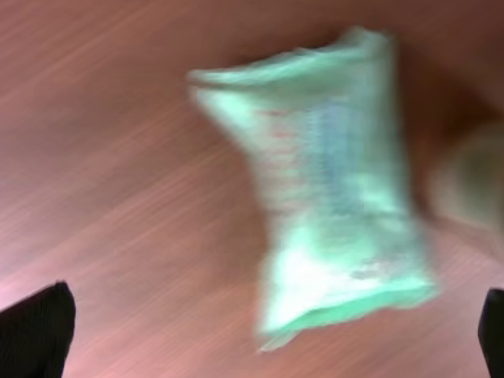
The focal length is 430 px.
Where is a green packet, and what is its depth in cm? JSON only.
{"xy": [299, 106], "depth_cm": 20.5}
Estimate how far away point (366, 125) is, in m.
0.208
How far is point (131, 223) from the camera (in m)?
0.203
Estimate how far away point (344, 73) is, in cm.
20.4
